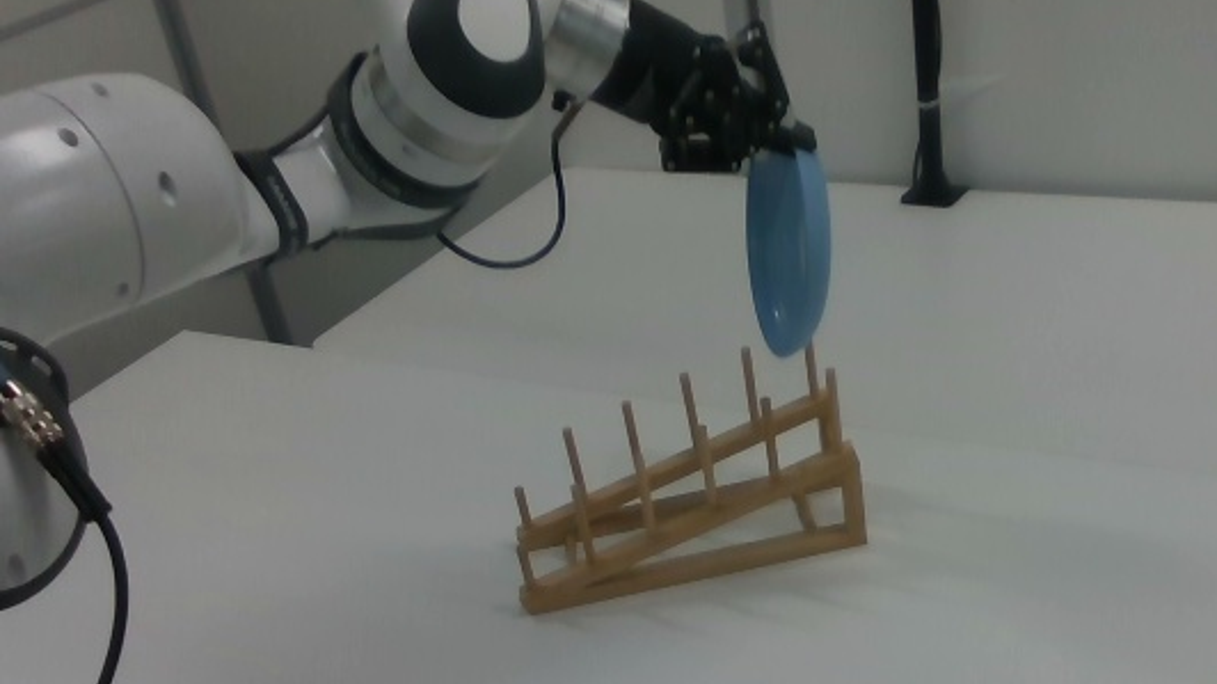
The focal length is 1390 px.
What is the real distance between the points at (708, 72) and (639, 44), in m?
0.061
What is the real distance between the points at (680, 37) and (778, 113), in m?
0.099
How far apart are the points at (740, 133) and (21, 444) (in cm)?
58.5
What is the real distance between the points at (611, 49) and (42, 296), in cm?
42.0
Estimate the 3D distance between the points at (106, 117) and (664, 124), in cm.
43.7
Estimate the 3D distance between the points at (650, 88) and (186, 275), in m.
0.365
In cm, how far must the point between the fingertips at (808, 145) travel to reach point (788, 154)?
1.8
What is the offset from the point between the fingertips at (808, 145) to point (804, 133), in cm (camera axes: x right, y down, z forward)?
-0.4, -0.4, -1.8
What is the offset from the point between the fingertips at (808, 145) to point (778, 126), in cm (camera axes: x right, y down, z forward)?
-2.3, -0.7, -2.7
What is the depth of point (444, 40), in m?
0.797
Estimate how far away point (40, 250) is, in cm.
60.8
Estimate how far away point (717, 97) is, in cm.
97.0
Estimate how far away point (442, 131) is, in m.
0.822
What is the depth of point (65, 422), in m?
0.587
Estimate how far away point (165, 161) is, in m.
0.650
